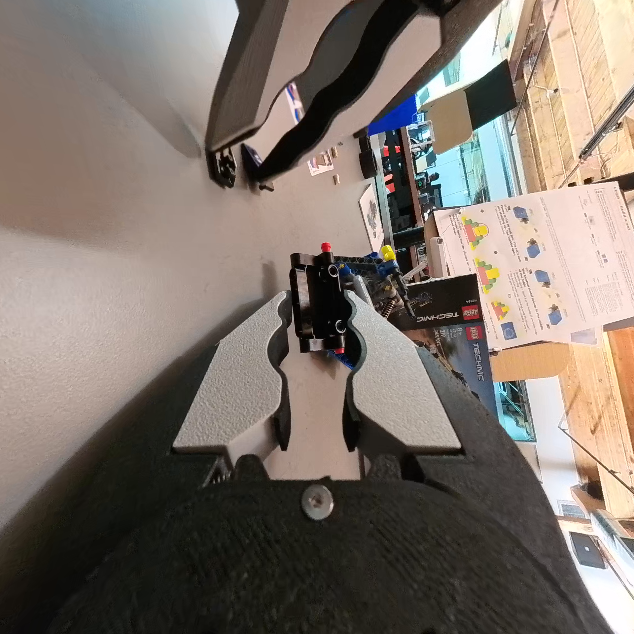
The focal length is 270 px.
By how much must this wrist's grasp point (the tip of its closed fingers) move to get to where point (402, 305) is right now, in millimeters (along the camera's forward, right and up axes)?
(56, 67, -5)

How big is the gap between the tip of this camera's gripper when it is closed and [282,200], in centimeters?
7.8

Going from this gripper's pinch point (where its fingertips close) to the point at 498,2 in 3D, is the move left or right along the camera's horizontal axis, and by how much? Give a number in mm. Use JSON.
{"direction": "right", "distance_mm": 79}

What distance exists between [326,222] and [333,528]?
25.1 cm

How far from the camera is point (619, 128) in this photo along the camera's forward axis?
11.376ft

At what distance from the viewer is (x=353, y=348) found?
0.102 m

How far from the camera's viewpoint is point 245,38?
8.8 cm

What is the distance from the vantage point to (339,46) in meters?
0.125

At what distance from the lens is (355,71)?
0.119m

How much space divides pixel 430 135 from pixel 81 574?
2.311 meters

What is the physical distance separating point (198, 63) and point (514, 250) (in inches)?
22.94

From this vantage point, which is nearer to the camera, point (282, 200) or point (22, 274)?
point (22, 274)

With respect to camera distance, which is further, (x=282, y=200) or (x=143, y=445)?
(x=282, y=200)

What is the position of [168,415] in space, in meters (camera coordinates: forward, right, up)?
(0.069, -0.039, -0.026)

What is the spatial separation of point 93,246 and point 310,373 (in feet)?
0.451

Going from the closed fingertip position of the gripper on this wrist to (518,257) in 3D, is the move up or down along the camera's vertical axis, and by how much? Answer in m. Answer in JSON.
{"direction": "up", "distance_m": 0.100}

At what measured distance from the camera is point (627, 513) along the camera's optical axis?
435.1 centimetres

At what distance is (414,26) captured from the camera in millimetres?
106

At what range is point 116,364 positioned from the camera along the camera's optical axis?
0.078 metres

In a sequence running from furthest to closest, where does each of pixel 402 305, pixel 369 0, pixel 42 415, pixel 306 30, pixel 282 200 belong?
pixel 402 305 > pixel 282 200 > pixel 369 0 > pixel 306 30 > pixel 42 415

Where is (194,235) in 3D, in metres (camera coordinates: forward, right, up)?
(0.111, -0.051, 0.034)

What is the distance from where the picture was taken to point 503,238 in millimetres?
515

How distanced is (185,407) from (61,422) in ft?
0.092

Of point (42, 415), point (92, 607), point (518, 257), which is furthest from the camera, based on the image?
point (518, 257)

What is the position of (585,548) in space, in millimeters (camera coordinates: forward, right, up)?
(4726, 4773, -4116)

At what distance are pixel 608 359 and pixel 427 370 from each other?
20.209 feet

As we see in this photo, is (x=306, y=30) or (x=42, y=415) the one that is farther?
(x=306, y=30)
